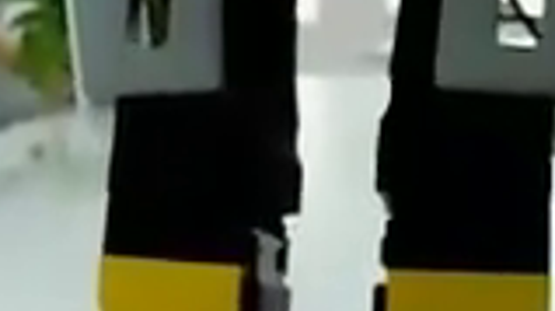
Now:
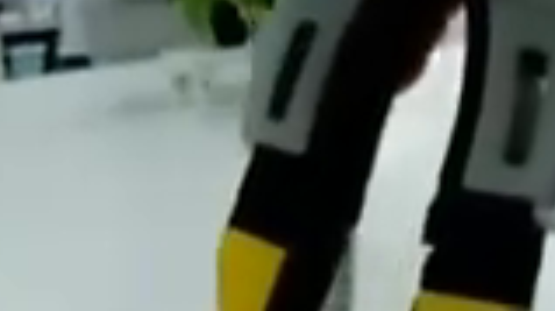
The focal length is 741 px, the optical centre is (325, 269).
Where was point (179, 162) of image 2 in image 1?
[39, 239]
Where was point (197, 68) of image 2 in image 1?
[49, 136]
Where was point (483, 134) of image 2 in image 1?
moved
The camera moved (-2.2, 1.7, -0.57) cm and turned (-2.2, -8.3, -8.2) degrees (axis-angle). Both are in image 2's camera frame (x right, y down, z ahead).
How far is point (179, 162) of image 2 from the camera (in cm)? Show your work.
Match in image 1: (39, 239)
Lens distortion: too large to triangulate
Depth by eye ≈ 66.8 cm
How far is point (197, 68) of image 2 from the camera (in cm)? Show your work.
Match in image 1: (49, 136)
Lens distortion: too large to triangulate
Depth by eye ≈ 94.9 cm
